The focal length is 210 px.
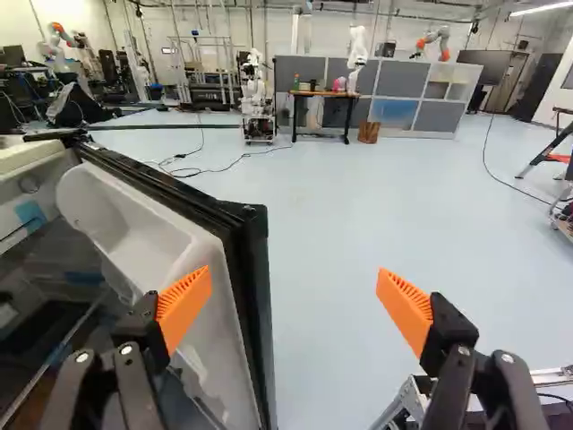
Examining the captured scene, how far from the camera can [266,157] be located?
2.84 m

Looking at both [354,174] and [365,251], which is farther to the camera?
[354,174]

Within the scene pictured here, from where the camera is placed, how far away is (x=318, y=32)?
6258 mm

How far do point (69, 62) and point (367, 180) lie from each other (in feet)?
19.94

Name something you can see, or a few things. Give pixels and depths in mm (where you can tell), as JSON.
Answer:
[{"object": "wooden-topped bench", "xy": [326, 93], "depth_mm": 3168}, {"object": "thin dark cable", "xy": [218, 170]}]

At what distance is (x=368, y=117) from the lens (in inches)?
149.28

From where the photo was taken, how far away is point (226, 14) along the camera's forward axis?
609.6cm

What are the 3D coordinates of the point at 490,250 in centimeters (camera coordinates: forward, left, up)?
(146.9, -135.4, -17.9)

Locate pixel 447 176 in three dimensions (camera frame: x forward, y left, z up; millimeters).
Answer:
(2518, -1797, 566)

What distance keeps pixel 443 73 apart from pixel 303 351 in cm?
465.3

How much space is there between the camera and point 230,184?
211.3 cm

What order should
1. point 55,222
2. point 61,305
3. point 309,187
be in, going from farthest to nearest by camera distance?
point 309,187
point 61,305
point 55,222

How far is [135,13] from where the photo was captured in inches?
245.04

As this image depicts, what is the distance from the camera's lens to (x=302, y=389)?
0.75m

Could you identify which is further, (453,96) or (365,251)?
(453,96)

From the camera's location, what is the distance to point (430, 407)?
0.08 m

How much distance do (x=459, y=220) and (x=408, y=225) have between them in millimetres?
484

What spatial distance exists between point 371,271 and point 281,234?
0.62 meters
